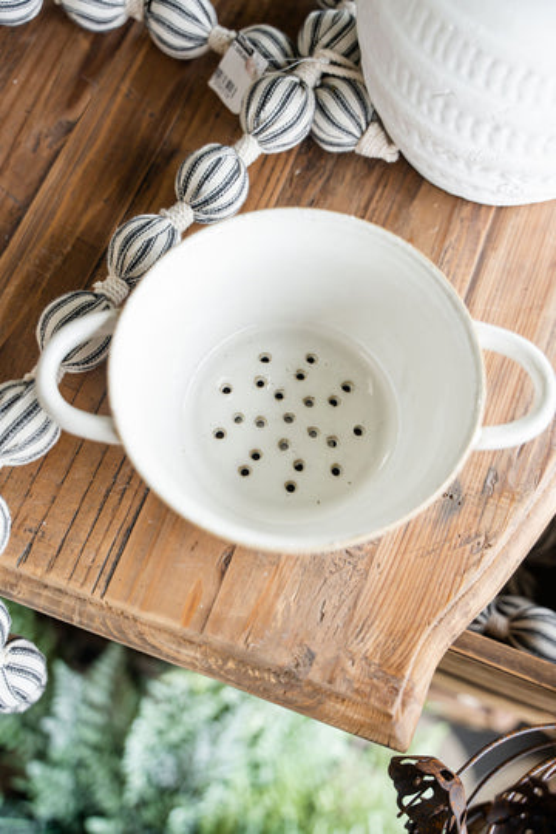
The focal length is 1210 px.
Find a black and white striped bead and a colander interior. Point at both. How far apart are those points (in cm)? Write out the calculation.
Black and white striped bead: pixel (278, 111), depth: about 59.5 cm
Colander interior: pixel (295, 380), depth: about 59.9 cm
Offset in the image plane: about 13.2 cm
Depth offset = 59.9 - 59.5 = 0.4 cm
Distance = sqrt(offset in the image plane^2 + depth offset^2) = sqrt(13.2^2 + 0.4^2) = 13.2 cm
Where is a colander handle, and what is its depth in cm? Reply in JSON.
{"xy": [51, 379], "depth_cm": 50.2}
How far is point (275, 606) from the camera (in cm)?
56.8
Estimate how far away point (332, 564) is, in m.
0.575
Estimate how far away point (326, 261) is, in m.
0.564
